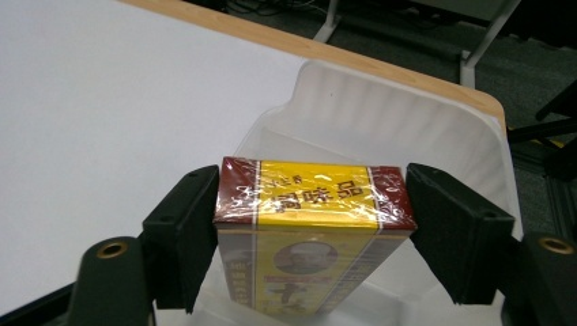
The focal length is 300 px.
[request] Depth of pixel (177, 64) from the viewer (centimeters)?
[reply] 31.6 centimetres from the camera.
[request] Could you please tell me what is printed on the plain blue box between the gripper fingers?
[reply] The box is actually yellow and maroon rather than plain blue, and it has dark East Asian characters printed on its top.
[request] Depth estimate for the yellow-and-maroon box at (313, 204), please. Report lengths in centimeters.
[reply] I'd estimate 8.2 centimetres.
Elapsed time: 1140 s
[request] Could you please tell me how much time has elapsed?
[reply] The elapsed time is 1140 seconds.
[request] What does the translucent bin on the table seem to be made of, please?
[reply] Translucent plastic
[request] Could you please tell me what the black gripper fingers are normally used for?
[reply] They are normally used for grasping and holding objects.
